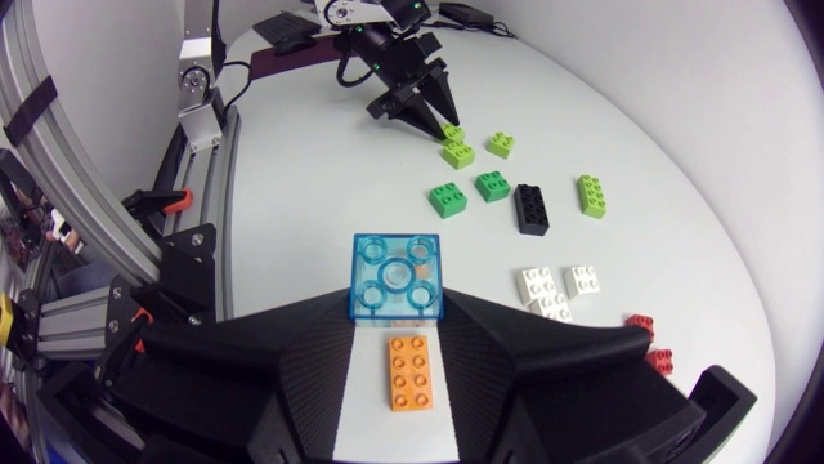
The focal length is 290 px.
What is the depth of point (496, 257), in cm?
29.9
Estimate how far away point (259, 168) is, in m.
0.378
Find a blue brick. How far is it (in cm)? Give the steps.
Location: (395, 273)
Opposite edges: (352, 276), (442, 276)
Size in the image = 442 − 352 = 90 px
Physical size ≈ 3.3 cm
Depth = focal length × physical size ÷ size in the image = 290 × 3.3 ÷ 90 = 10.6 cm
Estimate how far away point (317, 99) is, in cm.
49.6
